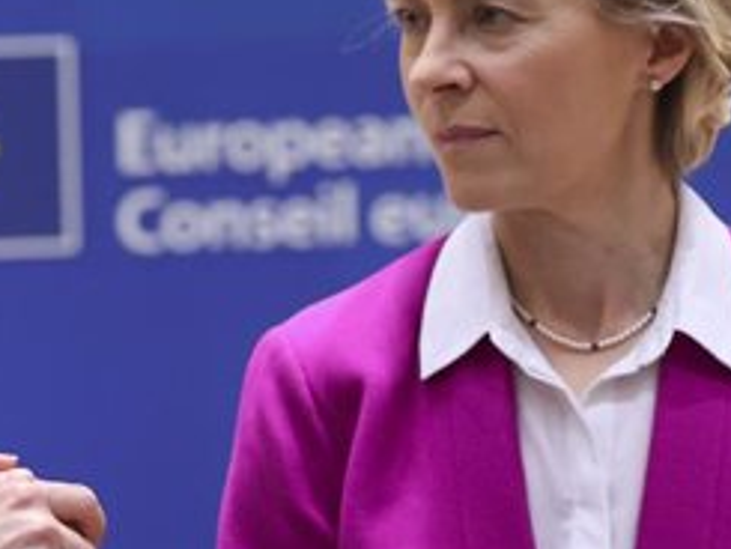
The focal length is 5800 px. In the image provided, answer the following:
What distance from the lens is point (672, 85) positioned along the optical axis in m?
5.50

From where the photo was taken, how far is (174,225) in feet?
43.2

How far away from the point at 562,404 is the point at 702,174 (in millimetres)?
8150

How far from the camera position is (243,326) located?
1326 cm

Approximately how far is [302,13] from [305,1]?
28 millimetres

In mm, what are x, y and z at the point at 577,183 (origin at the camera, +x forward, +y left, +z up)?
(5359, -195, 84)

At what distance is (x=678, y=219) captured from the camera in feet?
18.0

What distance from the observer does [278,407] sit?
17.3 feet

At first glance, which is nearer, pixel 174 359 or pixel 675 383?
pixel 675 383

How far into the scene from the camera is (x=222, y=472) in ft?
43.7

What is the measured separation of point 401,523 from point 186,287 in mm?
8048

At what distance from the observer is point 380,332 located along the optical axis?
5.37 m

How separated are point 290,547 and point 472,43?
1.62ft

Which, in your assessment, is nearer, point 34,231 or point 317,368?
point 317,368

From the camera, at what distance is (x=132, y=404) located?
13.2 m

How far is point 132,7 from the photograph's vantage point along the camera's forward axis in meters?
13.1

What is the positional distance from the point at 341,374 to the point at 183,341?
26.0 ft

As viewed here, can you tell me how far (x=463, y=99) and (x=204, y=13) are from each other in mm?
7907

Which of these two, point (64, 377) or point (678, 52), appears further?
point (64, 377)

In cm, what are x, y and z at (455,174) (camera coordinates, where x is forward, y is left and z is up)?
(535, -8, 9)

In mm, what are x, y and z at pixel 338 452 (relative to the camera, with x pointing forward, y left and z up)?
(5291, 24, -162)
